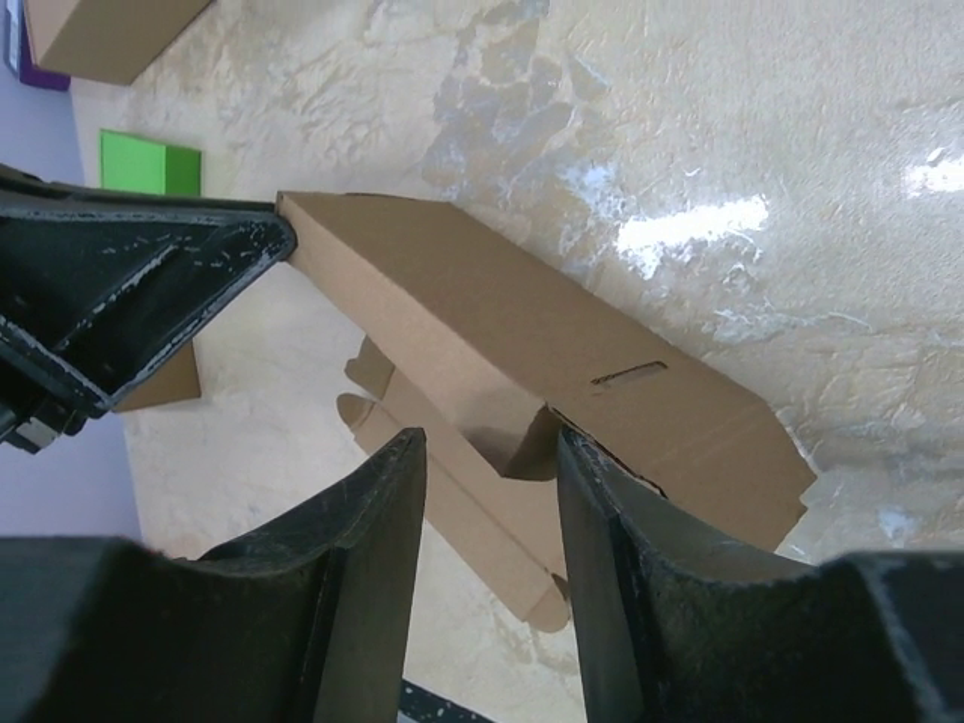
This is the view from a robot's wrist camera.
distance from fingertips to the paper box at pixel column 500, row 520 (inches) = 5
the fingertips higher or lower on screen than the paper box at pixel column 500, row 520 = higher
